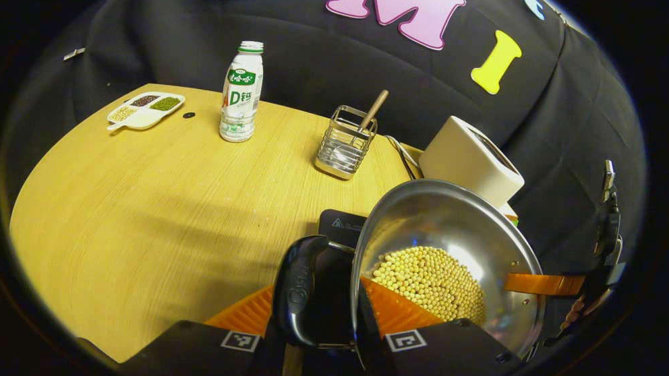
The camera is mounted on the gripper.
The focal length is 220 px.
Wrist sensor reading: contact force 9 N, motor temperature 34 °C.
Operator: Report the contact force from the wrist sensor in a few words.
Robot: 9 N
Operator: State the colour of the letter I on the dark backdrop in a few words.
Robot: Yellow
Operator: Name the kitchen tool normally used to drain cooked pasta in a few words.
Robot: A colander
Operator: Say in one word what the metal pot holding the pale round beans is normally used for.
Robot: Cooking
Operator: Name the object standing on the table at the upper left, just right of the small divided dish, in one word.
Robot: Bottle
Operator: Depth check: which is nearer the camera, the wooden table @ x=146, y=220 or the drink bottle @ x=241, y=92?
Robot: wooden table
